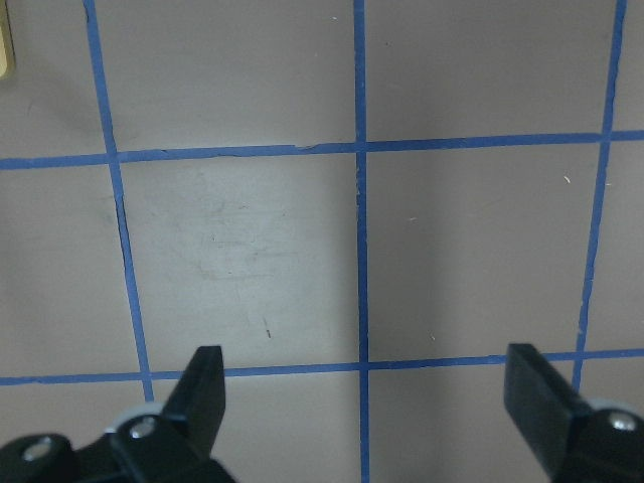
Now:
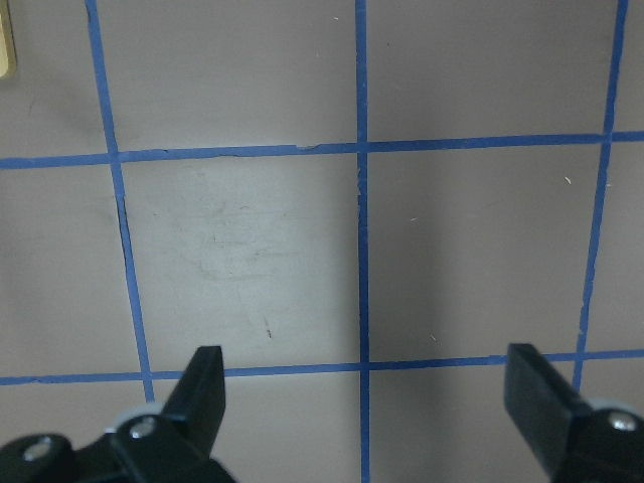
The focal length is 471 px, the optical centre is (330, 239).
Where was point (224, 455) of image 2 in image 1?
[224, 455]
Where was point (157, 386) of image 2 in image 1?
[156, 386]
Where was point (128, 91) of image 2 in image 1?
[126, 91]
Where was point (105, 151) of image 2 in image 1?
[104, 151]
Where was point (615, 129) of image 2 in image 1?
[614, 128]
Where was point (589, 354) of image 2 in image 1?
[588, 353]
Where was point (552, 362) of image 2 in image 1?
[552, 362]
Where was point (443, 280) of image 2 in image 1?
[442, 279]
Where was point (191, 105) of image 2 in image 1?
[190, 105]
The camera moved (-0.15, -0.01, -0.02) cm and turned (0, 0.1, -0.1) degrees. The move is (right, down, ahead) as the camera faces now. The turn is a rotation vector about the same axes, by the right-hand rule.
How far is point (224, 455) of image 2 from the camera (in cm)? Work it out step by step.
Same point in image 1: (224, 455)
Lens distortion: small
Without the rotation = (224, 455) rotated by (0, -0.1, 0.1) degrees = (223, 455)
Shift in x = 223 - 224 = -1 px, too small to triangulate
Depth ~ 54.5 cm
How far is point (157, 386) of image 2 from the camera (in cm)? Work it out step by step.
Same point in image 1: (156, 386)
Lens distortion: small
Without the rotation = (156, 386) rotated by (0, -0.1, 0.1) degrees = (155, 386)
Shift in x = 155 - 157 = -2 px, too small to triangulate
Depth ~ 51.9 cm
